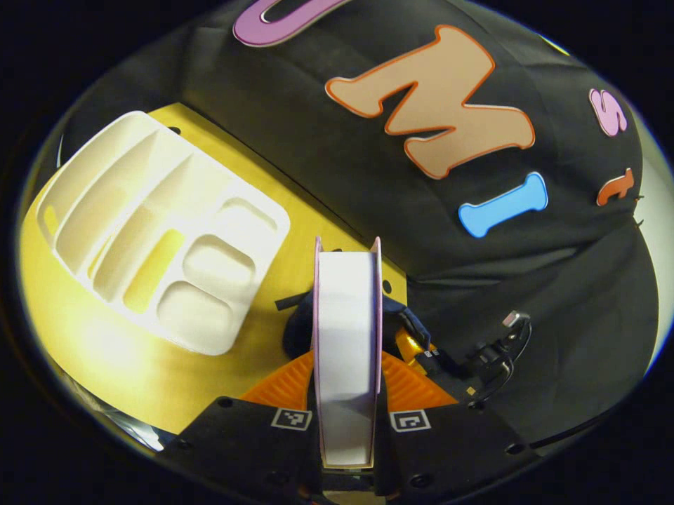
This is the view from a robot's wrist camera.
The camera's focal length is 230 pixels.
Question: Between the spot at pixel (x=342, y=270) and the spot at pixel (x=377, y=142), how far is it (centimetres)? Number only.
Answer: 37.6

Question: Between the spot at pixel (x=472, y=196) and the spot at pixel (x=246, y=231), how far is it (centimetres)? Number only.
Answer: 48.4

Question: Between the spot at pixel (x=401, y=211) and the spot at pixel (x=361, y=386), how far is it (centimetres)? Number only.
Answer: 51.4

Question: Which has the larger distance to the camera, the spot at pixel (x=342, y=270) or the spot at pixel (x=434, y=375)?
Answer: spot at pixel (x=434, y=375)

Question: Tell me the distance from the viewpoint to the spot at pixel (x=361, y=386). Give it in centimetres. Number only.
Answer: 9.7

